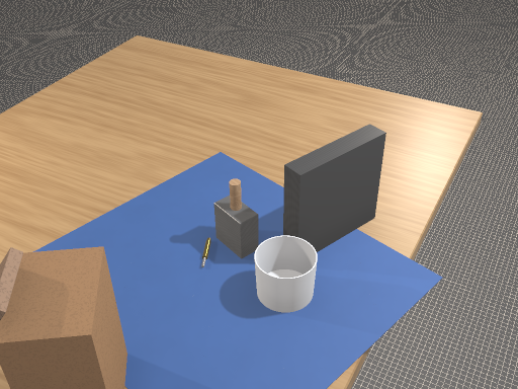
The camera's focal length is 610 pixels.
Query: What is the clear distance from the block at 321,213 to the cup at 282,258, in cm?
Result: 1.5 cm.
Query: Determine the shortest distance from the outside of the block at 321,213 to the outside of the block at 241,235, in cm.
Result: 3.6 cm.
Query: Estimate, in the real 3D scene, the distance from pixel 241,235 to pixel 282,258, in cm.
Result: 6.6 cm.
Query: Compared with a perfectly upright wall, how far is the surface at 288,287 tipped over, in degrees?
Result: 2°.
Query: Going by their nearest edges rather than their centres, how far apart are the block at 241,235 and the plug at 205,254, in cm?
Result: 1.0 cm.
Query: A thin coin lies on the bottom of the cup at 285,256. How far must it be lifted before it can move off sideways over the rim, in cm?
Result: 5.9 cm.
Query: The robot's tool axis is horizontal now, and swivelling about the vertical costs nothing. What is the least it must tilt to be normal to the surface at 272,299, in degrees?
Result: 2°.
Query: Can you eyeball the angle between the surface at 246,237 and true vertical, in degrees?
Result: 0°.
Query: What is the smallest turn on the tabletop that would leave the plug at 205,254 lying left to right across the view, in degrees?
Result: 85°.
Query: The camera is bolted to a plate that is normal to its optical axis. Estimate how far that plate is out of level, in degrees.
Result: 53°.
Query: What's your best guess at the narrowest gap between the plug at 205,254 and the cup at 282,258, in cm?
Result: 8.3 cm.
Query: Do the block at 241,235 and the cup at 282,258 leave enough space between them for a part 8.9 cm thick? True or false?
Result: False.
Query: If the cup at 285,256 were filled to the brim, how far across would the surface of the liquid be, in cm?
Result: 7.8 cm.
